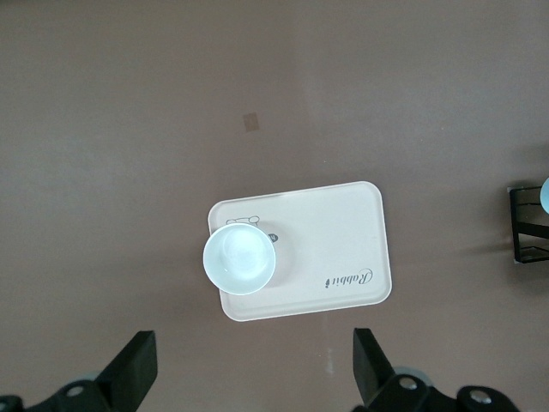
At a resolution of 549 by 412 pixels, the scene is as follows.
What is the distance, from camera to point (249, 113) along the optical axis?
0.574 meters

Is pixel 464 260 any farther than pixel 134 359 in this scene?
Yes

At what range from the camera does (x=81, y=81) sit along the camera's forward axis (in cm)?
57.7

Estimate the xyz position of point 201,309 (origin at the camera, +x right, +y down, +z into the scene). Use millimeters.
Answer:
(-138, 181, 603)

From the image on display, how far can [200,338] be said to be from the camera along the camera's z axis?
23.90 inches

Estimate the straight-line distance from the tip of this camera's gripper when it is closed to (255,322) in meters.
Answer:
0.462

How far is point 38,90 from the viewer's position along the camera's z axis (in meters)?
0.581

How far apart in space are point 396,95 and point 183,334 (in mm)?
568

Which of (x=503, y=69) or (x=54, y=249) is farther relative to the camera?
(x=54, y=249)

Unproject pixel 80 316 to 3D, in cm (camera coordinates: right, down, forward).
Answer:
(-36.5, 19.7, 61.0)

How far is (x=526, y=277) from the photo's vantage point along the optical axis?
0.584 m

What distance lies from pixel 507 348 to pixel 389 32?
1.950ft

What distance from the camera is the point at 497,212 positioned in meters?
0.578

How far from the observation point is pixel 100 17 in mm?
567

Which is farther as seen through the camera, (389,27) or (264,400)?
(264,400)

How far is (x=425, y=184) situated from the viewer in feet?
1.895

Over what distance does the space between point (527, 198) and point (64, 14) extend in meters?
0.859

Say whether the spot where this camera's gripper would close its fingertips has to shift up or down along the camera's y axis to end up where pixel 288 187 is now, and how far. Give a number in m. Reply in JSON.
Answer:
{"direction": "up", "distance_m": 0.101}

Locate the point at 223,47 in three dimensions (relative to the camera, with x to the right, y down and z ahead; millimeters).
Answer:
(-92, -277, 566)

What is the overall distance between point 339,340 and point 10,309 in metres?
0.610

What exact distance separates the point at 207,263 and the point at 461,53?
0.552 meters

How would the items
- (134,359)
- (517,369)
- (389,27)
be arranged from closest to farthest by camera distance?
(134,359) → (389,27) → (517,369)

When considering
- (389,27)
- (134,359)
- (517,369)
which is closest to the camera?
(134,359)

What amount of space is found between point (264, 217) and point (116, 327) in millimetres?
343

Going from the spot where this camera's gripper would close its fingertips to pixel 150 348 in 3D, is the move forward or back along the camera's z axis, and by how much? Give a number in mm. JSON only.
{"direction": "back", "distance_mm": 19}

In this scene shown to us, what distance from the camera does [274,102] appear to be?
0.572 metres

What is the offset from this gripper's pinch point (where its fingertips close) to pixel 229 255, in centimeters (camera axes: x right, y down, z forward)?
(-7.3, 1.7, 41.5)
